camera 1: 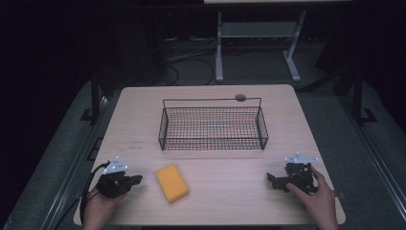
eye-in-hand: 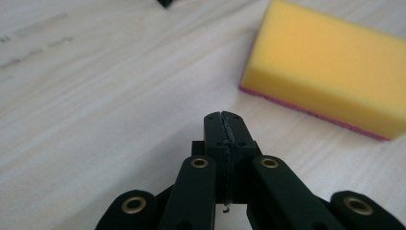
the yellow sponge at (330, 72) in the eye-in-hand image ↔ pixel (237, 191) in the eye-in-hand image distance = 10 centimeters
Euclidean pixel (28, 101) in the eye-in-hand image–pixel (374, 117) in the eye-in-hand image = 22 centimeters
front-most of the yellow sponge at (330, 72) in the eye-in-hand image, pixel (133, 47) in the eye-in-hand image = the yellow sponge at (330, 72) in the eye-in-hand image
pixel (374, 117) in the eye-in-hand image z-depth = 13 centimeters
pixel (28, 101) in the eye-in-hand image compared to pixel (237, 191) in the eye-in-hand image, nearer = pixel (237, 191) in the eye-in-hand image
